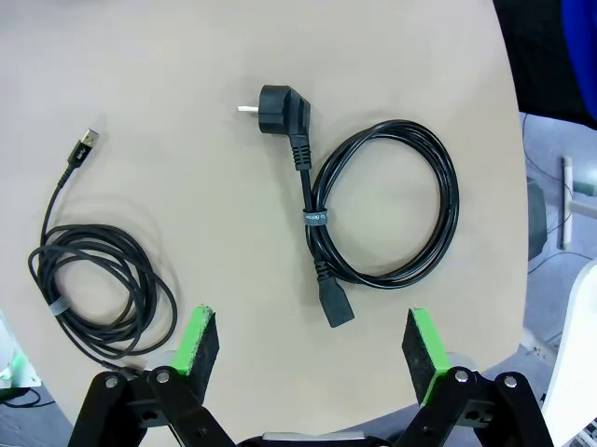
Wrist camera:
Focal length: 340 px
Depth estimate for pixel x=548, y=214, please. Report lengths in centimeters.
136.8cm

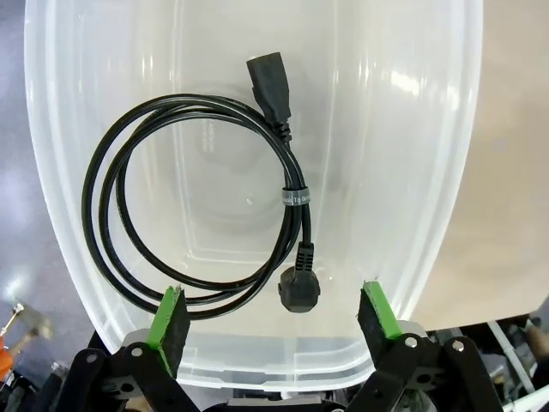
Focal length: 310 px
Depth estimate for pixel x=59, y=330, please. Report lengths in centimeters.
173.7cm

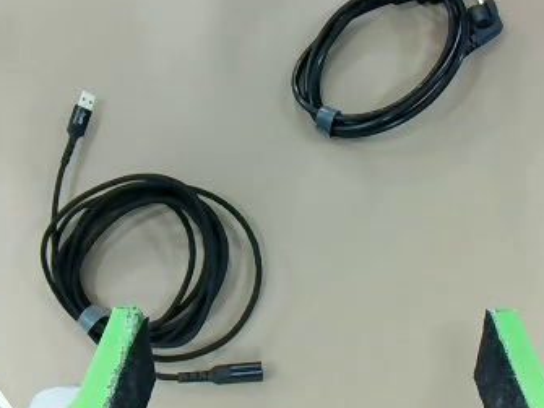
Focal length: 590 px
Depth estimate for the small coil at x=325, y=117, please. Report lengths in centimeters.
40.7cm

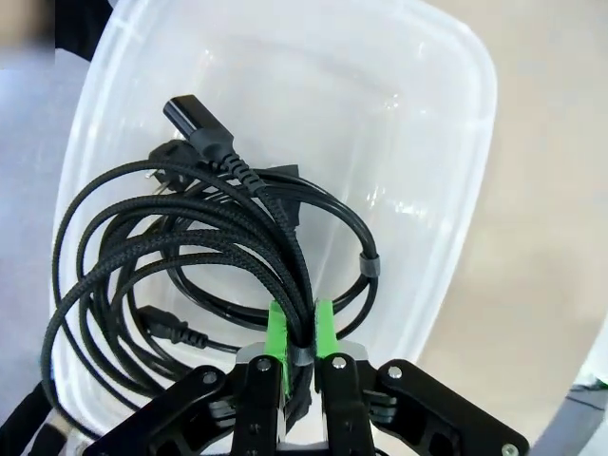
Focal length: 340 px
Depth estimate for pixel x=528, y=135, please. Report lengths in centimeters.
27.4cm

